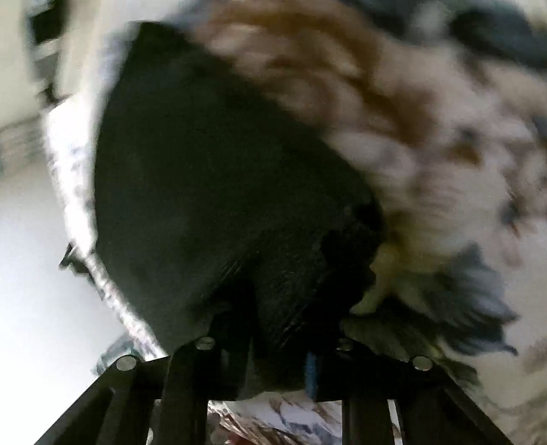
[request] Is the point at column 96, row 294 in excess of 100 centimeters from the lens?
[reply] yes
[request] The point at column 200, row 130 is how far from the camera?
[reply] 12 centimeters
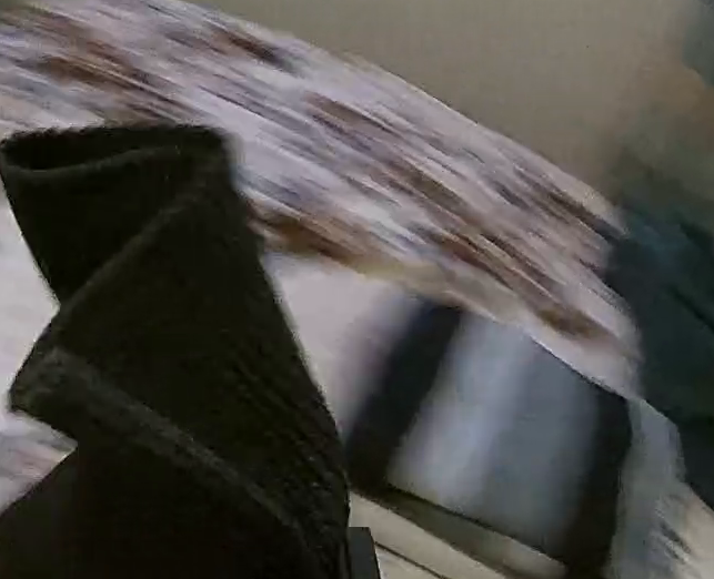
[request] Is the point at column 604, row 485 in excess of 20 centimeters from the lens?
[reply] yes
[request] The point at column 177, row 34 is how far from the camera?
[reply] 97 centimeters
